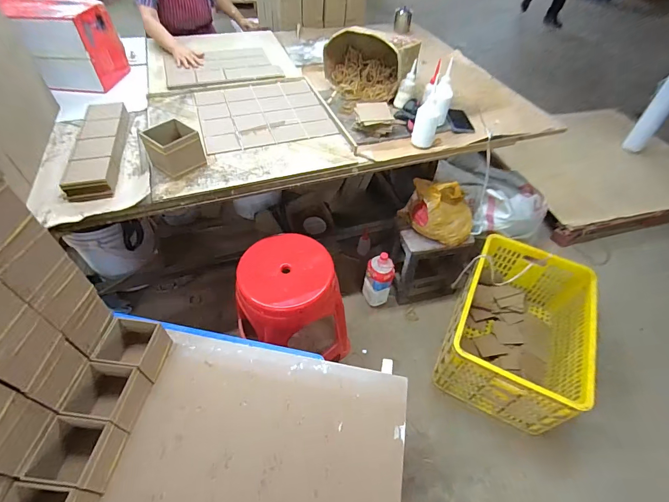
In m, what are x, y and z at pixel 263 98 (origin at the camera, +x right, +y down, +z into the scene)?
(-0.267, -0.575, 1.310)

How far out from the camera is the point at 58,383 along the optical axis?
0.71 m

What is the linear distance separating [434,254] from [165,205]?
37.12 inches

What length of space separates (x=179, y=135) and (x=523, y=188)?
54.50 inches

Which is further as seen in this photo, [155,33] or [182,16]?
[182,16]

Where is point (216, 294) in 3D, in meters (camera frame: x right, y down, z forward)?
(-0.547, 0.200, 1.618)

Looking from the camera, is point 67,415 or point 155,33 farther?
point 155,33

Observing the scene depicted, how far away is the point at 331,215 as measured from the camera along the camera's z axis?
71.75 inches

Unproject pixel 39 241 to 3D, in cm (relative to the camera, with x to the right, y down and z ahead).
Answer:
(-53.7, -1.8, 63.5)

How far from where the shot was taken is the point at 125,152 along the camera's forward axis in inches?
42.50

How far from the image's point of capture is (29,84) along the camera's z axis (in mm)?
1080

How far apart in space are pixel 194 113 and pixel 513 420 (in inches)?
62.54

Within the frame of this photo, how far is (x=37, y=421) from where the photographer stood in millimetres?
671

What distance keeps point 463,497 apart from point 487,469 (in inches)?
4.63

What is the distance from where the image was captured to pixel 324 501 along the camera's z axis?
72.5 cm

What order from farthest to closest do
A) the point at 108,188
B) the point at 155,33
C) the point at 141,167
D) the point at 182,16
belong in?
the point at 182,16 > the point at 155,33 > the point at 141,167 > the point at 108,188

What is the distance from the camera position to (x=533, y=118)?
1.27m

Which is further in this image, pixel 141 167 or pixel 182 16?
pixel 182 16

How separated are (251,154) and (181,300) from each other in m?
0.82

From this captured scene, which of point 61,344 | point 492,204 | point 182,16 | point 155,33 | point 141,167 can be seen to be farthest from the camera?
point 182,16

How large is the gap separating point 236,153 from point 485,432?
124.0cm

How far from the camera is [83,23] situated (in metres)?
1.20

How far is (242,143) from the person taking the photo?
1.11 meters
